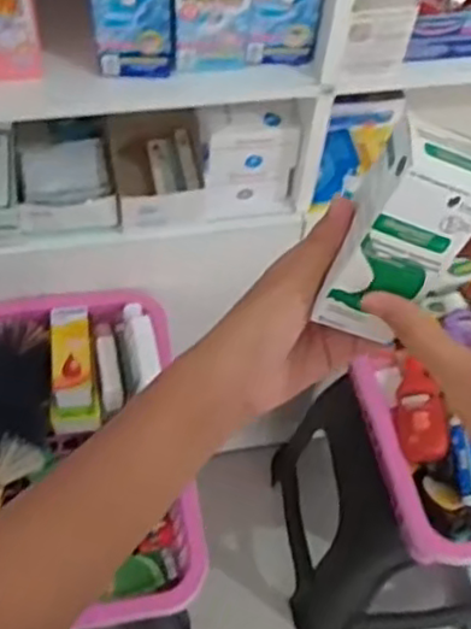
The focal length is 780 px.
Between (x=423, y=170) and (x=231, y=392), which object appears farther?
(x=231, y=392)

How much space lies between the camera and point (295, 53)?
826 millimetres

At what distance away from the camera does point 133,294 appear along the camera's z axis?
3.367 ft

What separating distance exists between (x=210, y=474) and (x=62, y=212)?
0.710 metres

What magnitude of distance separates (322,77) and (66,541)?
1.862ft

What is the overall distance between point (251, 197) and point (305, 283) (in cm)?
59.4

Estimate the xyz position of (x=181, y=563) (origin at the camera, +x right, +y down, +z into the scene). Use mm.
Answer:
(-62, 284, 908)

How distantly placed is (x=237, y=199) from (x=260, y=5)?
0.271 metres

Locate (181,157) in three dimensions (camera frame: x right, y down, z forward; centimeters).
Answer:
(-7.0, -20.4, 100.6)

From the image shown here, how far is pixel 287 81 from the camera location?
853 mm

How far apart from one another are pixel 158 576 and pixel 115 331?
0.320 meters

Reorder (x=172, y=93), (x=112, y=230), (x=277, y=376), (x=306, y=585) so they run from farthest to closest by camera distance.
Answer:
(x=306, y=585), (x=112, y=230), (x=172, y=93), (x=277, y=376)

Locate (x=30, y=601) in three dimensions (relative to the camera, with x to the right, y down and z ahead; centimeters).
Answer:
(-11.1, 15.5, 43.1)

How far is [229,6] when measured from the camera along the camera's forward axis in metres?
0.759

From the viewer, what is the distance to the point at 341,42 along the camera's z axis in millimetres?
779

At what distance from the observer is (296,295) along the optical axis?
1.354 ft

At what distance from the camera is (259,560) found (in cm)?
143.5

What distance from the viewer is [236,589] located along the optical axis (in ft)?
4.651

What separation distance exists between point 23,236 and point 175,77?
27.8 centimetres

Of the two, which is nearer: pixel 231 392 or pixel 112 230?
pixel 231 392

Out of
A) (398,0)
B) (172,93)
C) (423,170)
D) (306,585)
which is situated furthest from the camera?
(306,585)

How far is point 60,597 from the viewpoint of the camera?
0.435 m

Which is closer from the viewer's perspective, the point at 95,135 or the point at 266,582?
the point at 95,135
